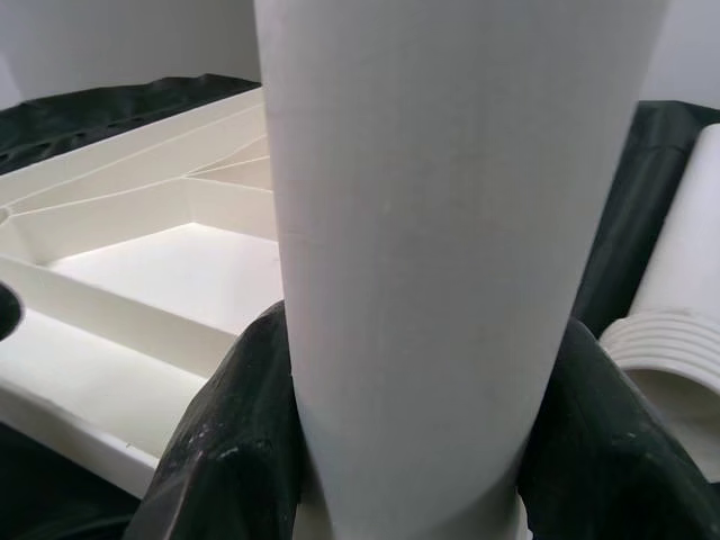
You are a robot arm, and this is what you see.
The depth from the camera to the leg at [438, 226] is 49 millimetres.
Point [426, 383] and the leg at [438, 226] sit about 19 millimetres from each other.
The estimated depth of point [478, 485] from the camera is 62 millimetres.
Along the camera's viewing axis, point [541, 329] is 55 millimetres out.
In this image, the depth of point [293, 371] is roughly 64 millimetres.
